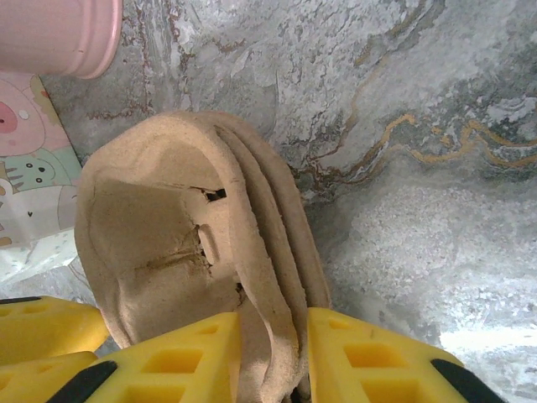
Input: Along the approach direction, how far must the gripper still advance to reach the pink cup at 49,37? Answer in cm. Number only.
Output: 12.4
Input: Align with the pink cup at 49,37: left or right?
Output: left
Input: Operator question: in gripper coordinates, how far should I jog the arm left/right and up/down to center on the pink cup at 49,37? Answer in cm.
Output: left by 11.8 / up by 7.7
